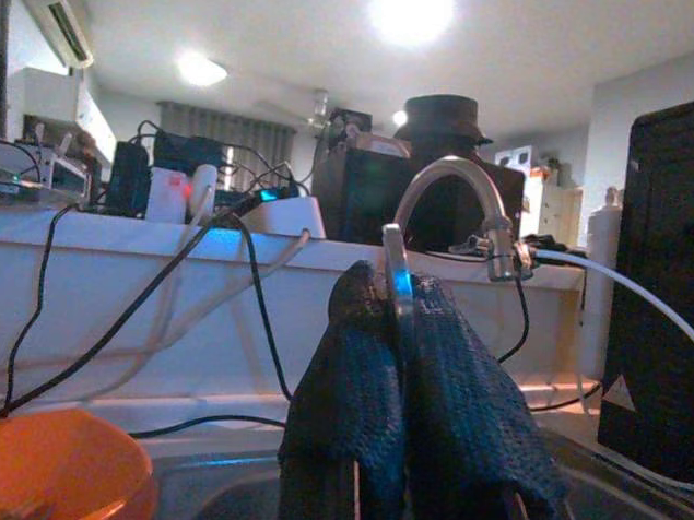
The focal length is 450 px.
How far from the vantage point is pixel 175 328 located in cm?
47.5

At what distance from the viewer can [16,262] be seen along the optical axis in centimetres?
41.2

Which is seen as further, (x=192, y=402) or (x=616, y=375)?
(x=616, y=375)

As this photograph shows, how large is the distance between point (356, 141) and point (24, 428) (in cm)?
52.1

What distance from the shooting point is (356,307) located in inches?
2.91

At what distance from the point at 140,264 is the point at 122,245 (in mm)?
27

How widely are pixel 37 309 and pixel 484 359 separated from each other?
1.520ft

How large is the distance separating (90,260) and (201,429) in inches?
8.55

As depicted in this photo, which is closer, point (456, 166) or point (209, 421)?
point (456, 166)

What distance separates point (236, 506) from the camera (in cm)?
40.4

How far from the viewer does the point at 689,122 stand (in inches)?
19.66

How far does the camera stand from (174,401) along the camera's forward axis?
19.11 inches

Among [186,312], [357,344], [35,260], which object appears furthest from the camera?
[186,312]

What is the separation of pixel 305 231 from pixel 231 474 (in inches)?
10.15

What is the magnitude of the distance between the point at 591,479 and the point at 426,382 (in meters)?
0.570

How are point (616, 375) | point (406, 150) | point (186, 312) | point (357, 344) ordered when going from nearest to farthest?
point (357, 344)
point (186, 312)
point (616, 375)
point (406, 150)

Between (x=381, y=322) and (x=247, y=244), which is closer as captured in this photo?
(x=381, y=322)

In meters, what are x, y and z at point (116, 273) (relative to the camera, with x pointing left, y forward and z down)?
(0.235, 0.447, 0.014)

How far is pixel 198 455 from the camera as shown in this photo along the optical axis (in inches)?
17.45

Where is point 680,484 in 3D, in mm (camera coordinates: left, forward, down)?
(-369, 481, 248)

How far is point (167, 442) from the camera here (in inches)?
18.08

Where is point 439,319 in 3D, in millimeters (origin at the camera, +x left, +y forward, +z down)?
(-15, 72, 10)

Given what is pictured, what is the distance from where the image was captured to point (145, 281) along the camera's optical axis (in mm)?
459
